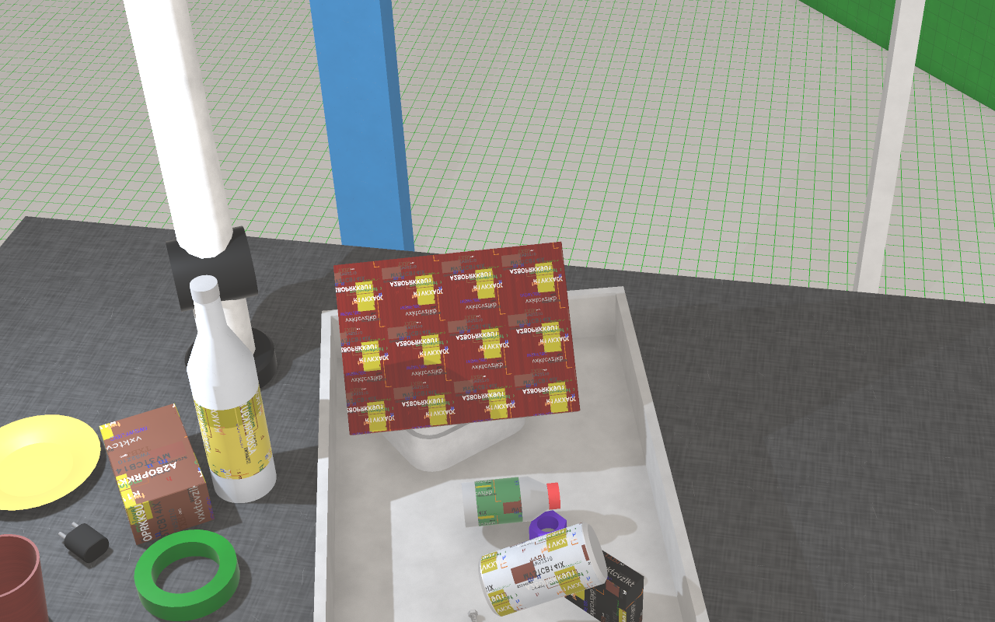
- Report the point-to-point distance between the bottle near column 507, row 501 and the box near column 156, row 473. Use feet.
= 1.4
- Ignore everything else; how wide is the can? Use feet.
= 0.2
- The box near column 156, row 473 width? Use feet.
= 0.3
